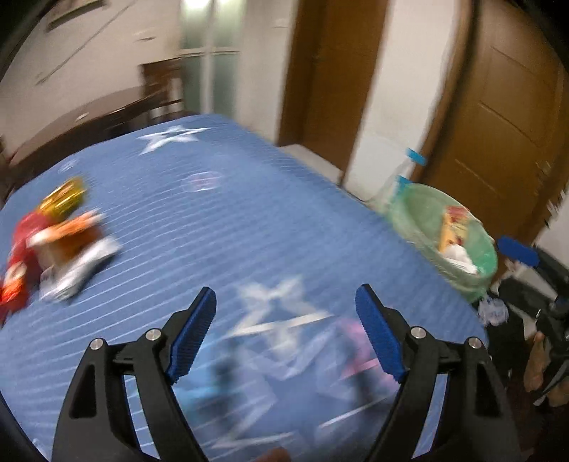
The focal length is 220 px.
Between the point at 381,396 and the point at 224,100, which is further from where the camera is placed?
the point at 224,100

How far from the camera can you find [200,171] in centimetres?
29.3

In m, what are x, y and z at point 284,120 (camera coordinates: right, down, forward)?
(-0.013, -1.136, 1.938)

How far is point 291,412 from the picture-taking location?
4.34 inches

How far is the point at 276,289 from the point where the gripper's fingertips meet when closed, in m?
0.051

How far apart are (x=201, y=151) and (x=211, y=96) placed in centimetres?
217.1

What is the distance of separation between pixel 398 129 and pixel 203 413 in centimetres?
149.7

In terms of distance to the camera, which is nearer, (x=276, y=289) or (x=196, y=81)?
(x=276, y=289)

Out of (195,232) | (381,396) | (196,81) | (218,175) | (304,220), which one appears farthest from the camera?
(196,81)

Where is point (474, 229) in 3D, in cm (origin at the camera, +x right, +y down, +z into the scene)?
(41.6, -1.5, 35.0)

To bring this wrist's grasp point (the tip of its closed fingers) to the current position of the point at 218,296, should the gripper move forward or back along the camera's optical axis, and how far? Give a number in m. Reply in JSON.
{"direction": "forward", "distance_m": 0.037}

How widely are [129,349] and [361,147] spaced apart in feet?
5.319

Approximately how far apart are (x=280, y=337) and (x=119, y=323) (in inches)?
5.28

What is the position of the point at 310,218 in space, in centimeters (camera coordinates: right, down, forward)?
(2.8, -2.1, 24.9)

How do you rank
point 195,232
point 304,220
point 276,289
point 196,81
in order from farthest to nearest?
point 196,81
point 304,220
point 195,232
point 276,289

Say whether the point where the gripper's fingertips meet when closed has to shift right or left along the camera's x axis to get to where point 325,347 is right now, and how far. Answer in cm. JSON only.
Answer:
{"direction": "right", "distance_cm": 3.0}

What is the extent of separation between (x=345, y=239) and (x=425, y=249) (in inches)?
4.95

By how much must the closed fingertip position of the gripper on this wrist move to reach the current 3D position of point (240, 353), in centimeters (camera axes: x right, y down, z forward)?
(-3.2, 4.9, 0.7)

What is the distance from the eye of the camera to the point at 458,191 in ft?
3.561

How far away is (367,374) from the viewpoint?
0.133 metres

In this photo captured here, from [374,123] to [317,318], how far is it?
1.466 meters

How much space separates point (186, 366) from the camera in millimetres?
66

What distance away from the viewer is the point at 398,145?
1.180 m

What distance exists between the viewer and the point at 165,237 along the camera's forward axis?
0.660 feet

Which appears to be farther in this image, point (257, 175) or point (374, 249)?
point (257, 175)

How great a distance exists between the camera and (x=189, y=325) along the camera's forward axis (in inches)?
3.01

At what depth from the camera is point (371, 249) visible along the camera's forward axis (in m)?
0.225
